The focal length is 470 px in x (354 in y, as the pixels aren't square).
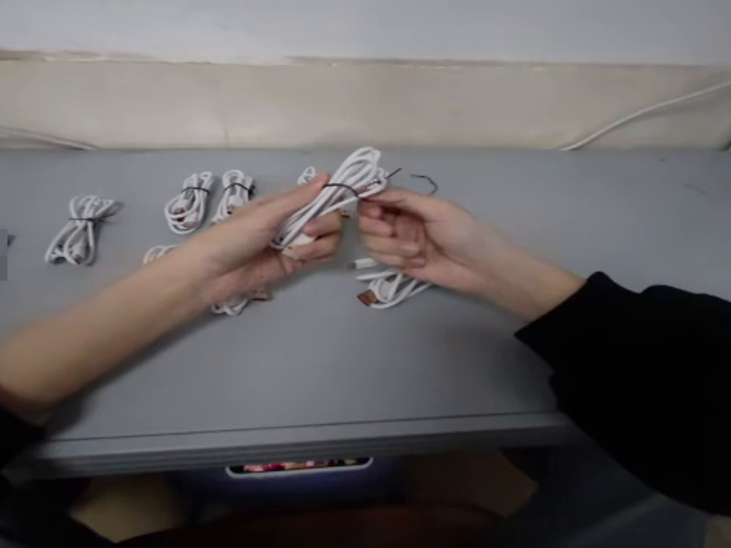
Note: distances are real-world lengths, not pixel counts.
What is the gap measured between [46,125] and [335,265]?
384 millimetres

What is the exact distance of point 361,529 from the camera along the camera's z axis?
633 mm

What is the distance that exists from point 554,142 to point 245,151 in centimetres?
37.3

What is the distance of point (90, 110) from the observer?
44.3cm

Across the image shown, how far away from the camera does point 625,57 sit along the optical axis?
47.0cm

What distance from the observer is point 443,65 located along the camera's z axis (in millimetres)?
456

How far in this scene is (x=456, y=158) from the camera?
1.726ft

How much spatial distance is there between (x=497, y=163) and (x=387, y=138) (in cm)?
13.2

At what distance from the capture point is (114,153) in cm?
48.5

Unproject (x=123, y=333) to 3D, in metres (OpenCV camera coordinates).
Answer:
(-0.125, 0.040, 0.244)

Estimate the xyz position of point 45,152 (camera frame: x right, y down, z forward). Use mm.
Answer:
(-352, -175, 470)

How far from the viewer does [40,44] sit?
1.256 feet

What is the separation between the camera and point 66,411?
0.827 ft

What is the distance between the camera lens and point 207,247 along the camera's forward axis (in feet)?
0.832

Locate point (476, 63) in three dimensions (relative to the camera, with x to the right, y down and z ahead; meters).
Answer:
(0.121, -0.297, 0.461)

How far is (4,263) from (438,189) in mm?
386
